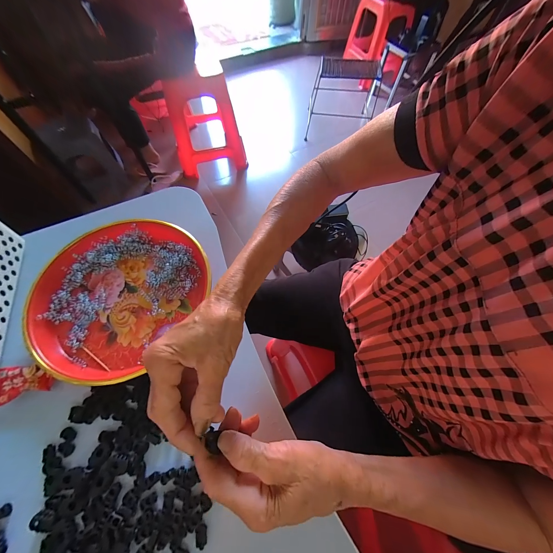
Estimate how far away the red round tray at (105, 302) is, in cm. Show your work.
Edges: (29, 293), (209, 293)
Real size ≈ 24.1 cm
Size in pixels = 209 - 29 = 180 px
Focal length ≈ 230 px
Distance = focal length * real size / size in pixels = 230 * 24.1 / 180 = 30.8 cm
